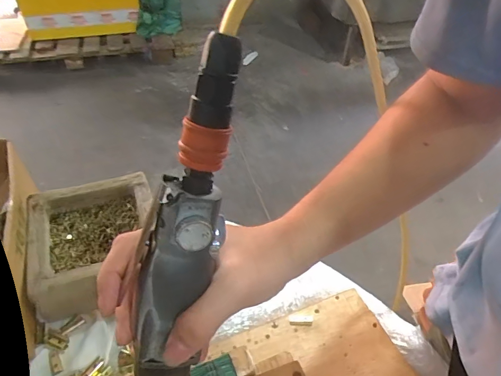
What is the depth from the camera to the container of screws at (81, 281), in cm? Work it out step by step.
Edges: (88, 183), (88, 314)
True size across the view ≈ 18.1 cm
Size in pixels = 314 - 183 = 131 px
Focal length ≈ 400 px
Depth = focal length × true size / size in pixels = 400 × 18.1 / 131 = 55.3 cm
